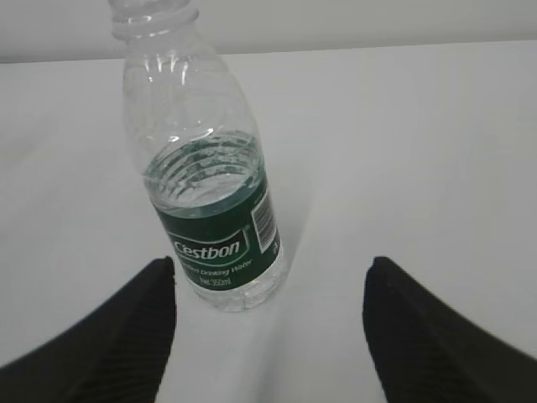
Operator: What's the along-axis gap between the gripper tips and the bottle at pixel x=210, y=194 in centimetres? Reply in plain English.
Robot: 6.4cm ahead.
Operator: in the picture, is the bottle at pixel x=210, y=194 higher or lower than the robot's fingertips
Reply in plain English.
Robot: The bottle at pixel x=210, y=194 is higher in the picture.
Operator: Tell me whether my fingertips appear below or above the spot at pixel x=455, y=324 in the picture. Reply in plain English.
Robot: The fingertips appear above the spot at pixel x=455, y=324 in the picture.
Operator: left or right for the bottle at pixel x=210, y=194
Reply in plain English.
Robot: The bottle at pixel x=210, y=194? left.
